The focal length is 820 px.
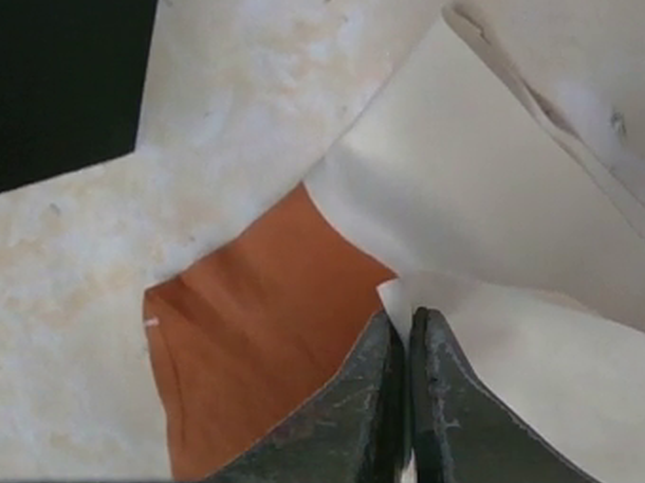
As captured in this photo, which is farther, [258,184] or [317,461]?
[258,184]

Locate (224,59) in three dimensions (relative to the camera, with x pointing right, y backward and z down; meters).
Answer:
(-0.031, -0.270, -0.059)

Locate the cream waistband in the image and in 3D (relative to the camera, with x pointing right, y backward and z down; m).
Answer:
[520,190], at (0.054, -0.219, -0.014)

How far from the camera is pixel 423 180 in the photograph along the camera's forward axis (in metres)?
0.238

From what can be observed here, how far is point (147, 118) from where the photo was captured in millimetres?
302

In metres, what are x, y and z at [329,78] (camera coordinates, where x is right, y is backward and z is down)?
(0.003, -0.247, -0.049)

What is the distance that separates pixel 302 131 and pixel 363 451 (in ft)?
0.604

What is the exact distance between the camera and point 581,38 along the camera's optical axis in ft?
0.643

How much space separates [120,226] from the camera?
0.331 metres

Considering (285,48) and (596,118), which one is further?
(285,48)

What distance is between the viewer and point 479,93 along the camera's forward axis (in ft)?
0.716

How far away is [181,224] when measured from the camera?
1.015 feet

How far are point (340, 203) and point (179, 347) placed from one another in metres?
0.112

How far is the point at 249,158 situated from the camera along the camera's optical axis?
27.8cm

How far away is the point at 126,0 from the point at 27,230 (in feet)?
0.460

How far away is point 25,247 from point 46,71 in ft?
0.444

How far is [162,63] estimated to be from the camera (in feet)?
0.946

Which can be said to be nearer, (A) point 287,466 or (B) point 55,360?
(A) point 287,466
